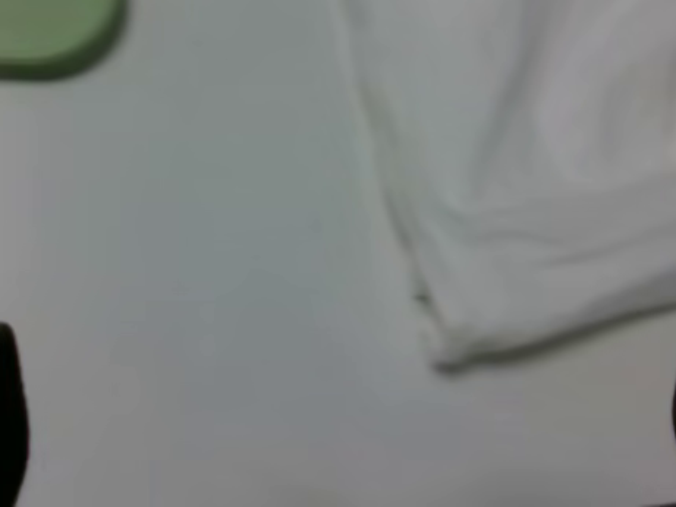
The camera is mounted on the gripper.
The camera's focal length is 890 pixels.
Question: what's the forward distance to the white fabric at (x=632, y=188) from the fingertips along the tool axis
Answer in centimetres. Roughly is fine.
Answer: Approximately 22 cm

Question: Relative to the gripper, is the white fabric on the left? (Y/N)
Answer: N

